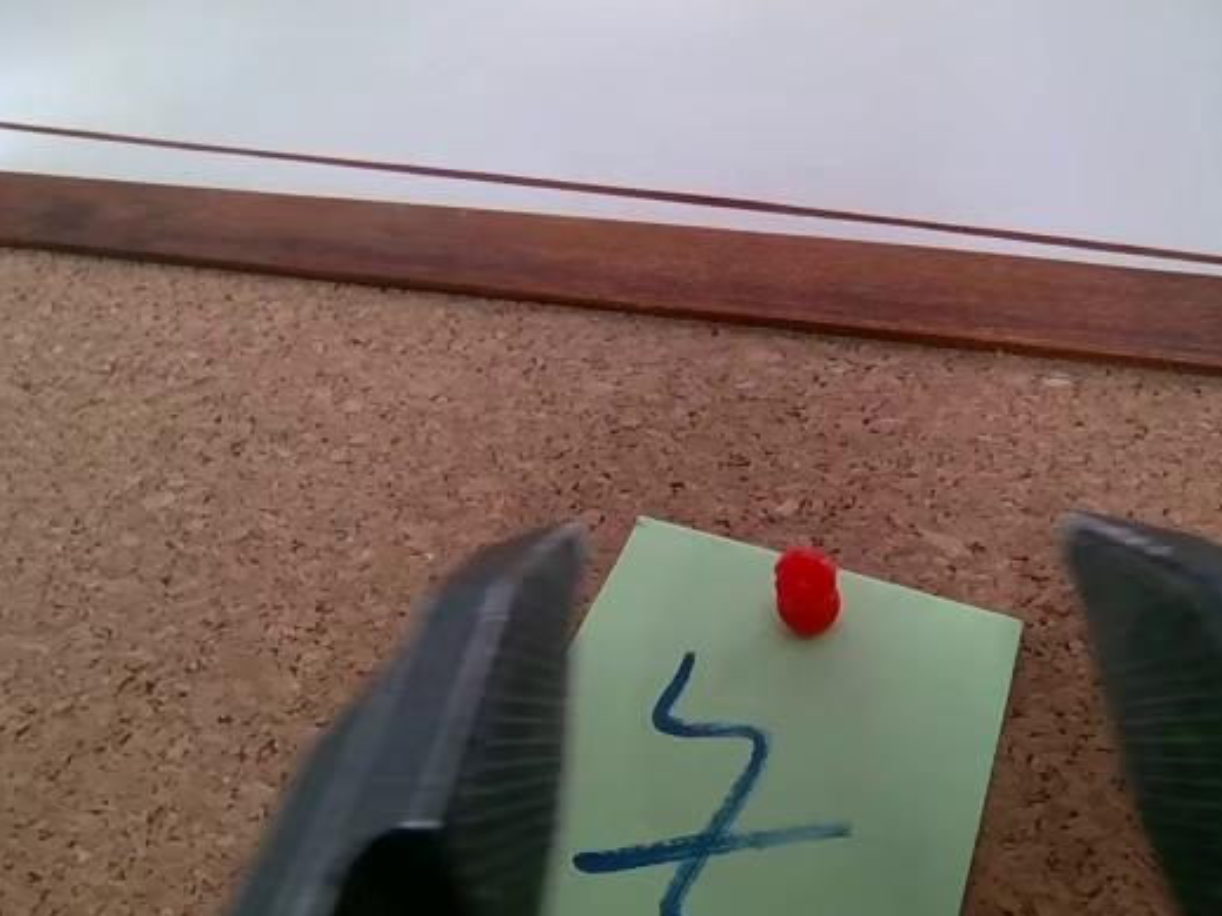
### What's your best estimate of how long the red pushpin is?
1.1 centimetres

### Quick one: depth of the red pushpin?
11.0 centimetres

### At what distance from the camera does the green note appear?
10.0 centimetres

